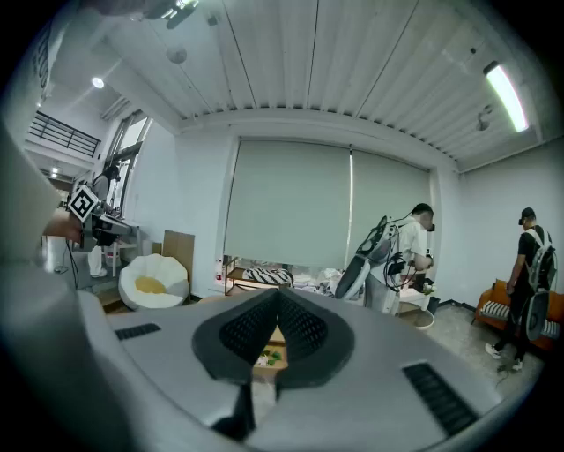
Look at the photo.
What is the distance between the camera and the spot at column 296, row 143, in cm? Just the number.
179
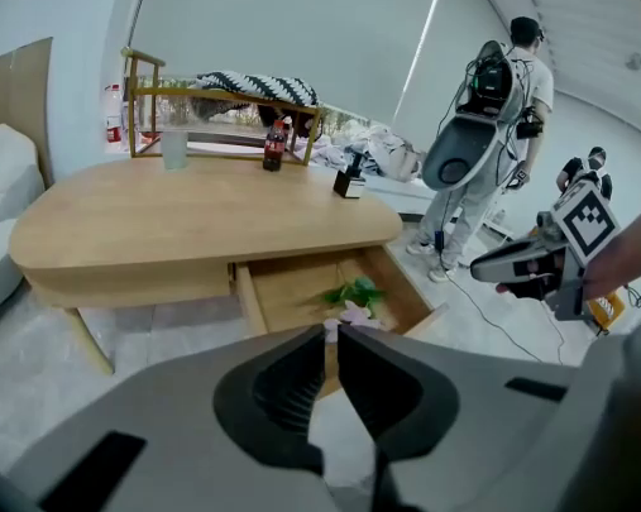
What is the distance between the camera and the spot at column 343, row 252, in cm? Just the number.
51
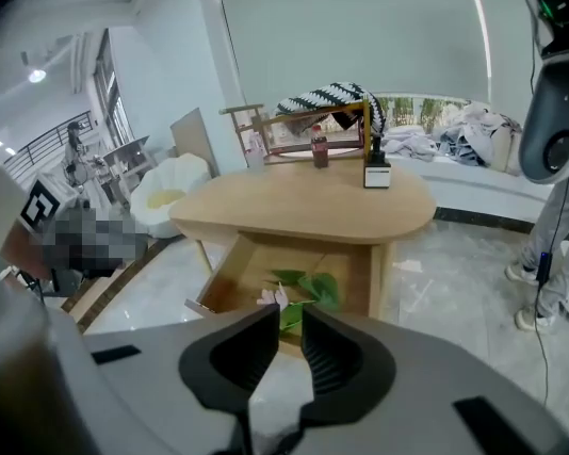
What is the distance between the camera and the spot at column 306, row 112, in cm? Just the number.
58
